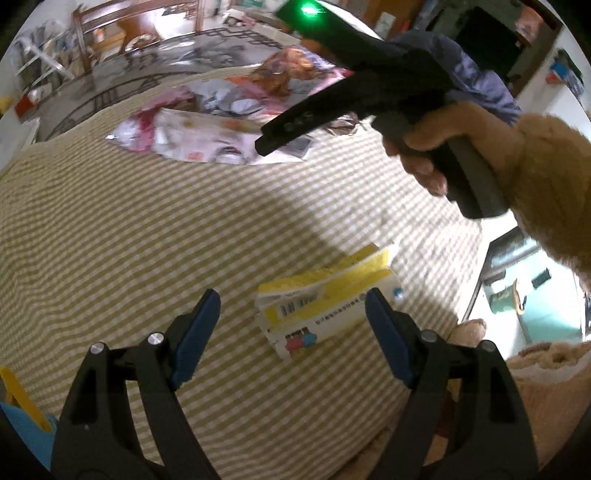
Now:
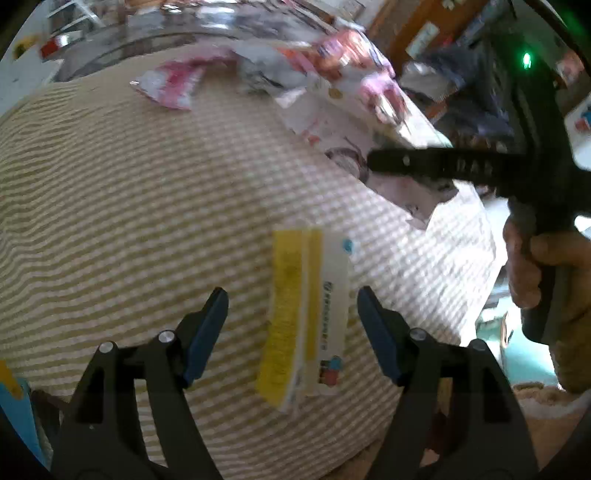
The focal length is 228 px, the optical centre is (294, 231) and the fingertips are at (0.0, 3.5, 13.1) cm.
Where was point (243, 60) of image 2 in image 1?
[200, 97]
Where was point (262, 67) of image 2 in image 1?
[216, 101]
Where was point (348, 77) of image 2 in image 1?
[297, 90]
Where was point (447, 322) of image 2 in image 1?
[437, 303]
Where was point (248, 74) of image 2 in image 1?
[207, 109]
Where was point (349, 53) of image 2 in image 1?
[293, 69]
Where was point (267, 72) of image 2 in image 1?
[222, 104]
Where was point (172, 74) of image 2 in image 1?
[141, 121]
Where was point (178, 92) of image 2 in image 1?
[149, 137]
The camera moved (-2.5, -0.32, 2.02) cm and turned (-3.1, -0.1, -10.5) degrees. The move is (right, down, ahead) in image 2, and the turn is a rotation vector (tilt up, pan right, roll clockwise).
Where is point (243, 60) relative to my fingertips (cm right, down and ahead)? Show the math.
In image 1: (200, 97)
Lens distortion: too large to triangulate
Estimated depth ~ 19.2 cm
Right of the camera ~ -5.5 cm
Down from the camera ~ -18.7 cm
Offset = (right, down, depth) - fingertips = (-5.5, -18.7, 19.2) - (0.0, 3.5, 13.1) = (-5.5, -22.2, 6.1) cm
Would the fingertips close on that exact spot? no
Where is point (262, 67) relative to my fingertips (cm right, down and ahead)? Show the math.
In image 1: (216, 101)
Lens distortion: too large to triangulate
Estimated depth ~ 19.3 cm
Right of the camera ~ -3.4 cm
Down from the camera ~ -17.4 cm
Offset = (right, down, depth) - fingertips = (-3.4, -17.4, 19.3) - (0.0, 3.5, 13.1) = (-3.4, -20.9, 6.2) cm
Would the fingertips close on that exact spot? no
